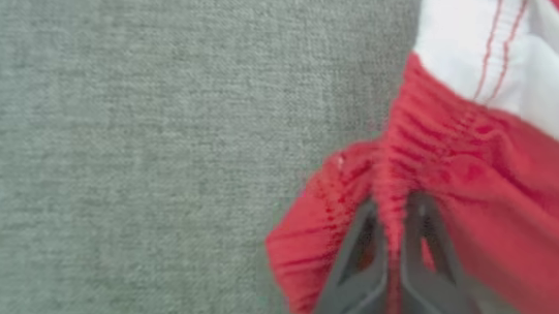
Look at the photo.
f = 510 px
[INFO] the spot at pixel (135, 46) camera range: 13.8 cm
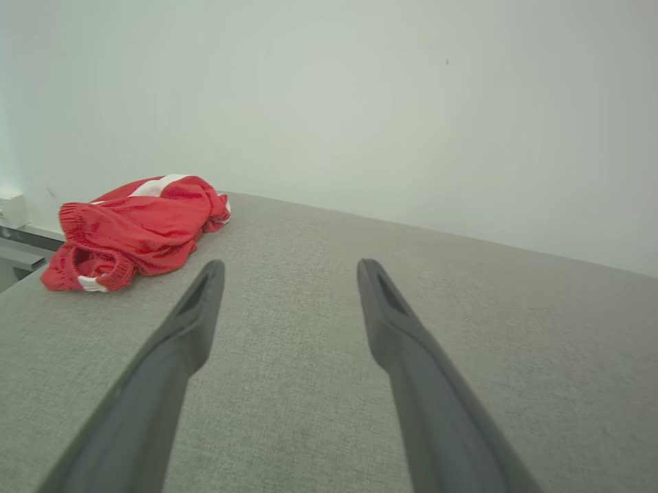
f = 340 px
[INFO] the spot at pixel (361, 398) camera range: 22.8 cm
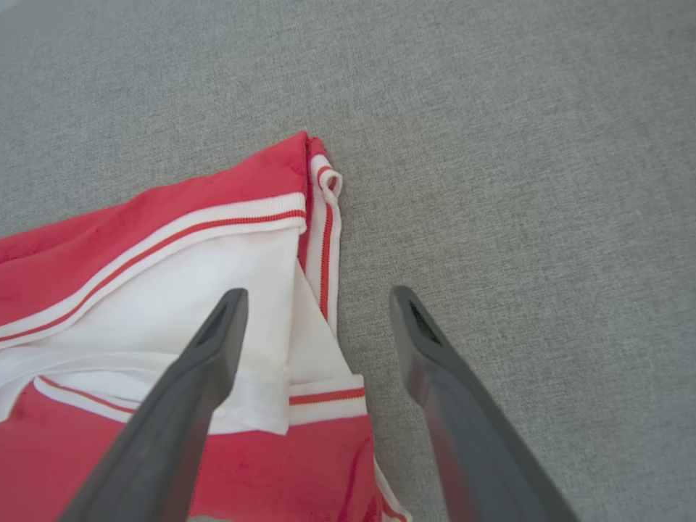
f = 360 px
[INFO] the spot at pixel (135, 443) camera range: 5.8 cm
